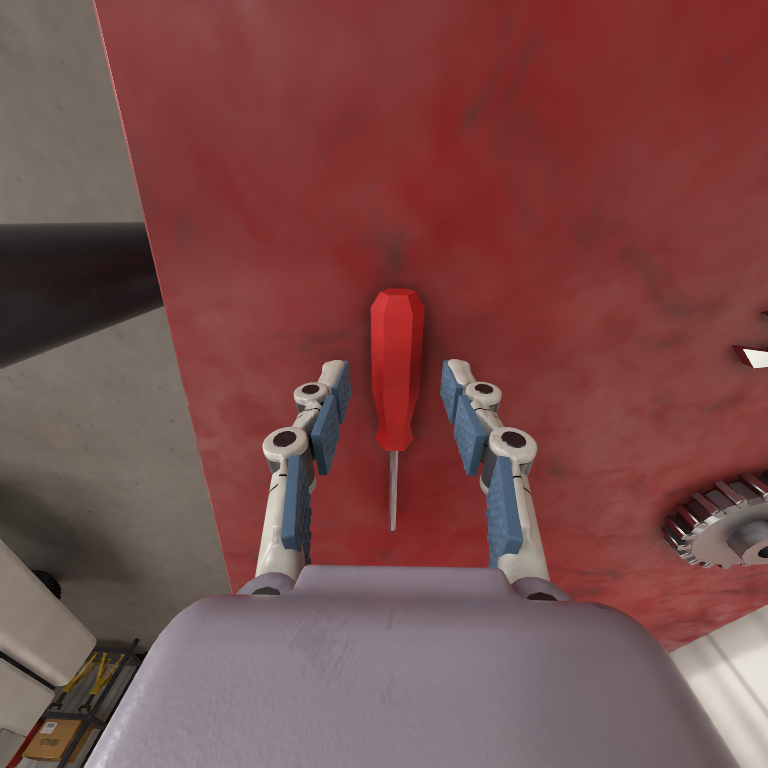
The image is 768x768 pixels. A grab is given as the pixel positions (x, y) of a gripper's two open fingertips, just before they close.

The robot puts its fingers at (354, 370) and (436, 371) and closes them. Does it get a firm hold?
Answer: Yes

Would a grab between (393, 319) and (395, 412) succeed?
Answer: No

